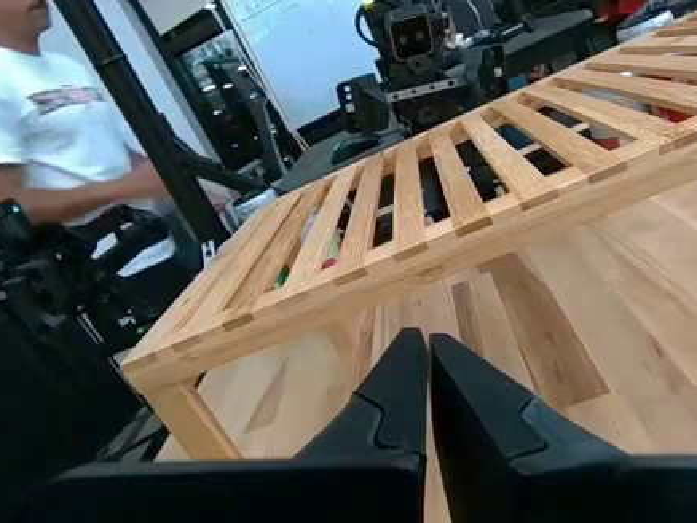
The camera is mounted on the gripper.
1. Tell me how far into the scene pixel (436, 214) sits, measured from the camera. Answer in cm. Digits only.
26.7
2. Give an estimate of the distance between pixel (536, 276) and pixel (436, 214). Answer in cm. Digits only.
25.2
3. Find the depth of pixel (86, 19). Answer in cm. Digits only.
68.7
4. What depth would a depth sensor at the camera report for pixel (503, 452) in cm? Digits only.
6.0
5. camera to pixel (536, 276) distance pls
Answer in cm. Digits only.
47.7
